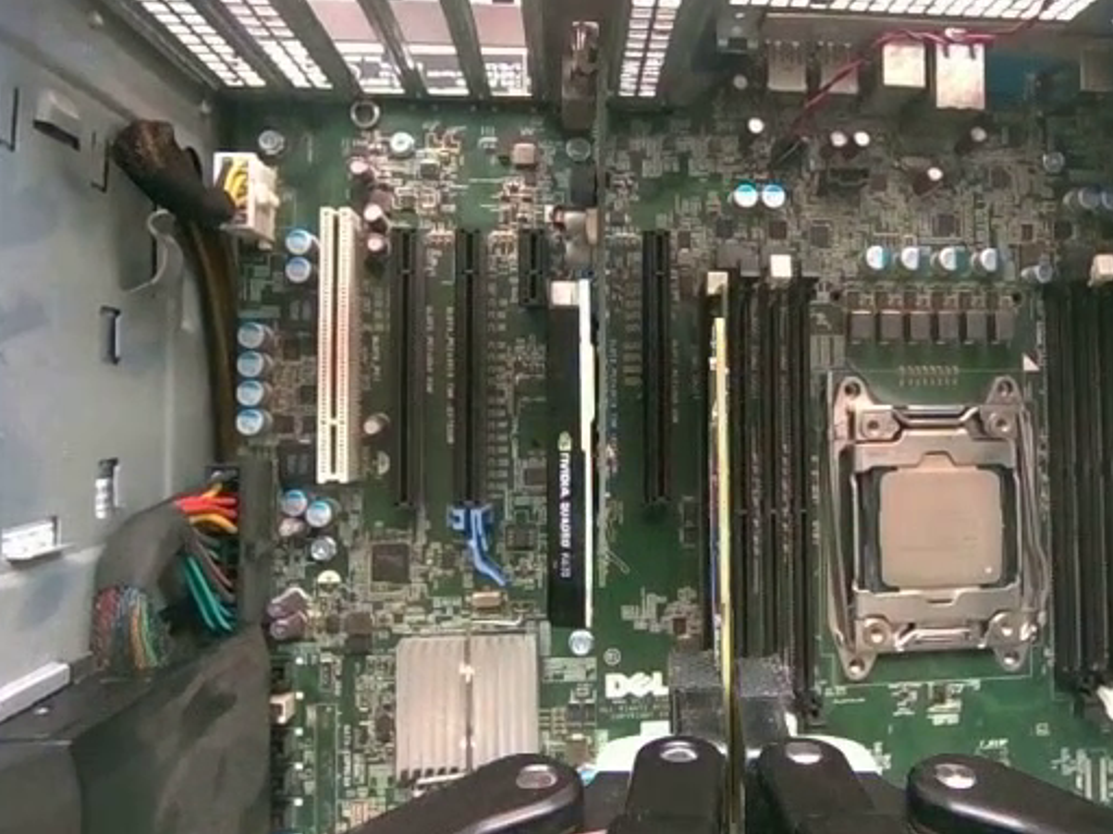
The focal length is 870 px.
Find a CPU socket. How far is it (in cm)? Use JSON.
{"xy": [937, 558], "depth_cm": 29.1}
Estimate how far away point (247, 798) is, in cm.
23.2
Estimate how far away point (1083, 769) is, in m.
0.301
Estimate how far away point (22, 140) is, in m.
0.182
